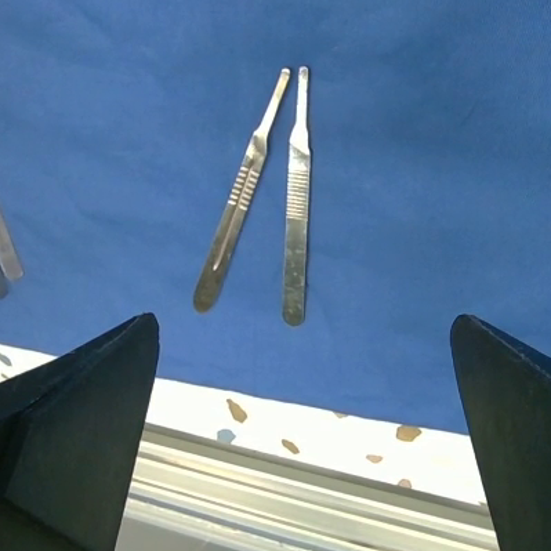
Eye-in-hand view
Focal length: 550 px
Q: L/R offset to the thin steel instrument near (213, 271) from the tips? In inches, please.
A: left: 1.8 inches
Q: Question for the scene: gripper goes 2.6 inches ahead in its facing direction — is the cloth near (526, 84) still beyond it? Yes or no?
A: yes
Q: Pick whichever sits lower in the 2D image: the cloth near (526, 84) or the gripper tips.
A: the gripper tips
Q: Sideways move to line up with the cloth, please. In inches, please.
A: right: 3.0 inches
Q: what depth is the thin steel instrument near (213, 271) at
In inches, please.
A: around 10.6 inches
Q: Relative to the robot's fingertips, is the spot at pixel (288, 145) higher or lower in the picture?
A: higher
